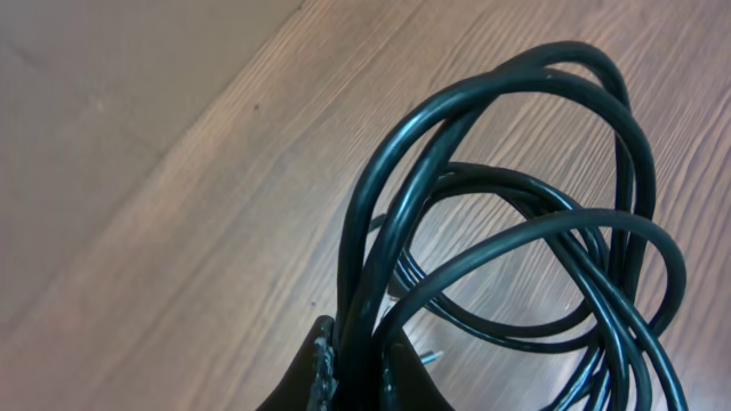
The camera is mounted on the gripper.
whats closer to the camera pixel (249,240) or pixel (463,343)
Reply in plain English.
Should be pixel (463,343).
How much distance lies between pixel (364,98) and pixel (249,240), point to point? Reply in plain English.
Roughly 23.0 cm.
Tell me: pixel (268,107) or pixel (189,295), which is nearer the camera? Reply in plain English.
Pixel (189,295) is the nearer one.
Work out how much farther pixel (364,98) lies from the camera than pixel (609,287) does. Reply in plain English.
35.9 cm more distance.
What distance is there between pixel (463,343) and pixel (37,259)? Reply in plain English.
Approximately 50.7 cm.
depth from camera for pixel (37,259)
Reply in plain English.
I'd say 44.7 cm.
